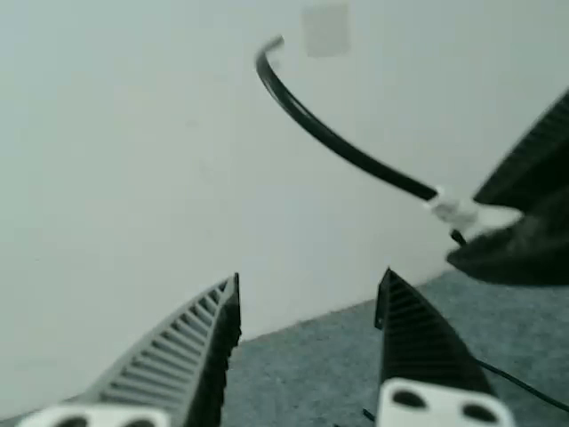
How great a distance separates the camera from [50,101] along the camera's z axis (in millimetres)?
430

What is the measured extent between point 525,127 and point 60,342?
670mm

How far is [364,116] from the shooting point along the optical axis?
0.51m

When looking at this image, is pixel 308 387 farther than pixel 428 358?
Yes

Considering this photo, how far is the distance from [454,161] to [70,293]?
1.696ft

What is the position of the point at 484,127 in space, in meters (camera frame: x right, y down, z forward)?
(0.274, -0.118, 0.547)

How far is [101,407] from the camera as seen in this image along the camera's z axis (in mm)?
74

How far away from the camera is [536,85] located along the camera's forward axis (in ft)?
1.80

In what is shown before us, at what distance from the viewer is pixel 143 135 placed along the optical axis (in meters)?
0.46

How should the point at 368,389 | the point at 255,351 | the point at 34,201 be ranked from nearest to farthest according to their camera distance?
1. the point at 368,389
2. the point at 34,201
3. the point at 255,351

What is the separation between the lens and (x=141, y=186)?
467 mm

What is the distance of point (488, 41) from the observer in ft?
1.72

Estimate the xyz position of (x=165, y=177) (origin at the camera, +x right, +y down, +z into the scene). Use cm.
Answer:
(-13.7, -4.3, 47.1)

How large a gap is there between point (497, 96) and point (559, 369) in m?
0.35

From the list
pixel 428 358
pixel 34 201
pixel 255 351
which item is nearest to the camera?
pixel 428 358

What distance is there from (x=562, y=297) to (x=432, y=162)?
0.721 ft

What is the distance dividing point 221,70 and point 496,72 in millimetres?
362

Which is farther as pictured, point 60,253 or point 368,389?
point 60,253

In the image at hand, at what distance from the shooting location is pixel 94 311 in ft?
1.59

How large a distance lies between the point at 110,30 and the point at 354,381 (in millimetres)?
447

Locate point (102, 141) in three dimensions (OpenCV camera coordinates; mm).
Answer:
(-200, -81, 449)

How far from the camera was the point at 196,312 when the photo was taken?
109mm

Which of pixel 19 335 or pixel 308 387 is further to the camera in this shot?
pixel 19 335
